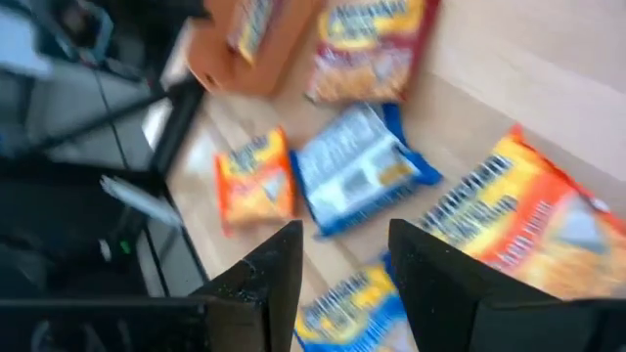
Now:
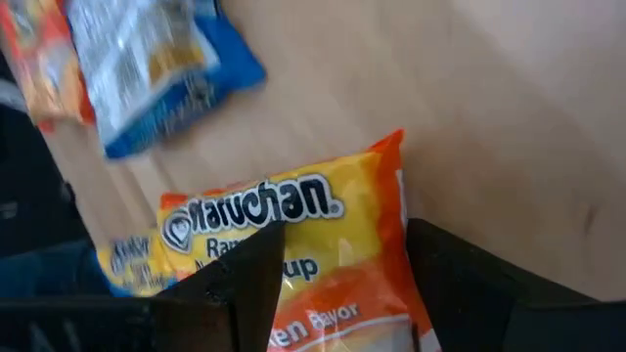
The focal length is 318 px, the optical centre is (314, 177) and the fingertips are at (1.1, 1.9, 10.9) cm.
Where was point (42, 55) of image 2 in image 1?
[262, 180]
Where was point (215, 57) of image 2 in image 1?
[417, 169]
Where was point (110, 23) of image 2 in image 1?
[343, 158]
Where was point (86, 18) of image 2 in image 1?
[316, 157]
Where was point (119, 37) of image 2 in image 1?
[353, 164]
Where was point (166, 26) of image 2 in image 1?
[395, 157]
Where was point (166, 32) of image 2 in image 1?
[395, 159]
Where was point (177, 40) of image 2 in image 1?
[401, 162]
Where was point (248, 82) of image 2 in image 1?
[435, 180]
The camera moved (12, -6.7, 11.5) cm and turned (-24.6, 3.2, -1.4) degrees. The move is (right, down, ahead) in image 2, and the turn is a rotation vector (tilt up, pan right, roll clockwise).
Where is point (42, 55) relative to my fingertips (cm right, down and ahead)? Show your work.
Match in image 1: (262, 180)
Lens distortion: small
Corrected for the turn = (262, 180) rotated by (24.6, -3.2, 1.4) degrees = (239, 32)
Parallax in x = 239 - 42 = 197 px
Pixels from centre = 239 - 314 = -75 px
Depth = (focal length * move right - pixels from centre * move ahead) / parallax = (318 * 12 - (-75) * 11.5) / 197 = (3816 - (-862.5)) / 197 = 4678.5 / 197 = 23.7 cm
Right of the camera ≈ -20.5 cm
Down from the camera ≈ -9.3 cm
Offset = (right, down, depth) - fingertips = (-20.5, -9.3, 23.7) - (1.1, 1.9, 10.9) = (-21.6, -11.2, 12.8) cm
Would the fingertips close on that exact spot? no
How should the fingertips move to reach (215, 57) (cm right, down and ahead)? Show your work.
Match in image 1: (417, 169)
Lens distortion: small
Corrected for the turn = (417, 169) rotated by (24.6, -3.2, 1.4) degrees = (410, 26)
Parallax in x = 410 - 215 = 195 px
Pixels from centre = 410 - 314 = 96 px
Depth = (focal length * move right - pixels from centre * move ahead) / parallax = (318 * 12 - 96 * 11.5) / 195 = (3816 - 1104) / 195 = 2712 / 195 = 13.9 cm
Right of the camera = (x - centre x) * depth / focal length = (215 - 314) * 13.9 / 318 = -4.3 cm
Down from the camera = (y - centre y) * depth / focal length = (57 - 177) * 13.9 / 318 = -5.2 cm
Offset = (right, down, depth) - fingertips = (-4.3, -5.2, 13.9) - (1.1, 1.9, 10.9) = (-5.4, -7.1, 3.0) cm
Would the fingertips close on that exact spot? no
